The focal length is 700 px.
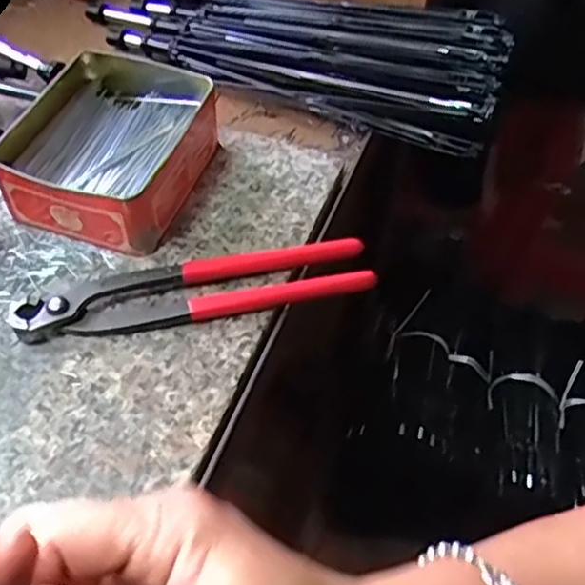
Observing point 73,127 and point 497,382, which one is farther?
point 497,382

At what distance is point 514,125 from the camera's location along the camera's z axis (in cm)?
116.5

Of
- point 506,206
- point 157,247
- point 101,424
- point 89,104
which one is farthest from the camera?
point 506,206

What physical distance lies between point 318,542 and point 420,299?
39.0 centimetres

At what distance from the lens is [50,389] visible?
1.175 ft

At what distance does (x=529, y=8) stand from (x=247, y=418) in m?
0.71

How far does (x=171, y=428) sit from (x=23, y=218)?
0.558 ft

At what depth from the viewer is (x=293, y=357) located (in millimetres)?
973

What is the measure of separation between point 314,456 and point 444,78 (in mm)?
675

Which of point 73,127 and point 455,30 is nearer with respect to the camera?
point 73,127

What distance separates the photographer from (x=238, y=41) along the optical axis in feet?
1.77

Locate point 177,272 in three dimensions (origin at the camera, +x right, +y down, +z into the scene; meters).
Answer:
(-0.065, -0.011, 0.391)

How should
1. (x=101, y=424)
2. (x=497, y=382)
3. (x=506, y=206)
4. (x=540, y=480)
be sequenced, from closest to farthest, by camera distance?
1. (x=101, y=424)
2. (x=540, y=480)
3. (x=497, y=382)
4. (x=506, y=206)

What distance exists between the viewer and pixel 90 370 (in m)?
0.37

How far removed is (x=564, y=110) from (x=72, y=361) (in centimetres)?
93.6

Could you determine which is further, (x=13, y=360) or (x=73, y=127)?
(x=73, y=127)

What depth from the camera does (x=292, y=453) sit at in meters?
1.06

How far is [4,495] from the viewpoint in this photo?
0.32 meters

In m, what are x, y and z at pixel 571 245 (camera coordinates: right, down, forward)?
(0.522, -0.088, 1.305)

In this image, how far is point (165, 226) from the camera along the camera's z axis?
413 millimetres

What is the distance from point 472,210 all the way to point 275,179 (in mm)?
902

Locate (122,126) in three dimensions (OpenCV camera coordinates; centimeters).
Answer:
(-10.9, -10.7, 44.7)

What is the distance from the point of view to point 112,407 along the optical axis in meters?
0.35
